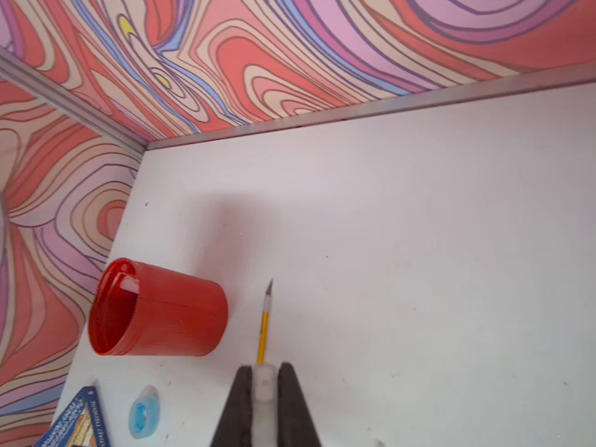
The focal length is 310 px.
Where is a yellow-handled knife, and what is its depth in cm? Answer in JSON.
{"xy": [263, 331], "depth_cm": 41.5}
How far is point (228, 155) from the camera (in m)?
0.588
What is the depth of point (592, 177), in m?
0.284
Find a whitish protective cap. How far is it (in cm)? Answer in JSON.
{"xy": [265, 386], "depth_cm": 8.8}
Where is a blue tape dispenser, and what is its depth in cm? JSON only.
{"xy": [143, 413], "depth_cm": 46.9}
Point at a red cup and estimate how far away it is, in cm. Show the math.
Pixel: (171, 312)
Edge pixels: (93, 301), (222, 335)
Apparent size = √((222 - 93)² + (335 - 301)²) = 133 px
Real size ≈ 17.6 cm
Depth = focal length × real size / apparent size = 310 × 17.6 / 133 = 41.0 cm
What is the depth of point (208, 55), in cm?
48.2
